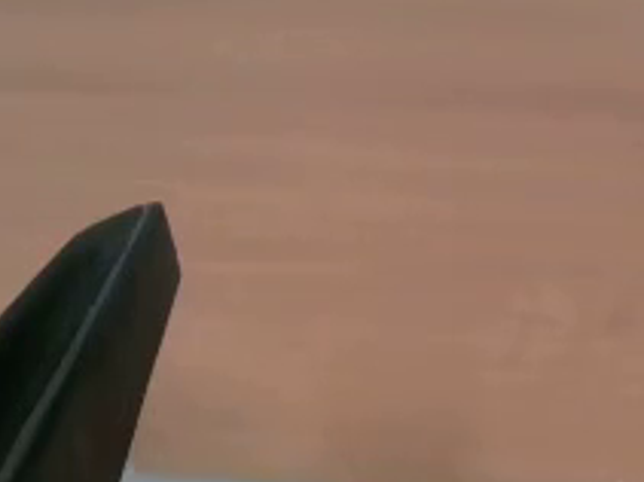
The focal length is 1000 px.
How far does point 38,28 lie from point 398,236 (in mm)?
316

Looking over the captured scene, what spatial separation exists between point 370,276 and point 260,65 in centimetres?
20.7

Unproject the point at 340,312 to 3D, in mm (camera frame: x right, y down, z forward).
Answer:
(9, 31, 427)

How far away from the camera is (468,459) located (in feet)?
1.174

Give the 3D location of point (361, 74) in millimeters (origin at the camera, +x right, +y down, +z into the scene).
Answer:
(25, -96, 586)

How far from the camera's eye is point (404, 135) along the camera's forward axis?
532mm

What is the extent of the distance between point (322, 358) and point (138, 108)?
22.8 centimetres

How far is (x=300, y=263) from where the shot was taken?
0.454m

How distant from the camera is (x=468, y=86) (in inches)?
22.39

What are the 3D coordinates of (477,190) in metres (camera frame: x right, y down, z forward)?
(0.078, -0.025, 0.488)

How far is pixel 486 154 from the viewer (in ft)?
1.686

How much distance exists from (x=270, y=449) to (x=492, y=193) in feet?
0.600

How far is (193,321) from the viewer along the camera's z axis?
430 millimetres

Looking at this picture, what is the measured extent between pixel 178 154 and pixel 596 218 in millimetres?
218

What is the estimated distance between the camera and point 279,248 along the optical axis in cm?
46.5

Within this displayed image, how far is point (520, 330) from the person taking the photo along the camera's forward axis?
0.407m

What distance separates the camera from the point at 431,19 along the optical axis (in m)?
0.638

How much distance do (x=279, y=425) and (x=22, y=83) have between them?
314 mm
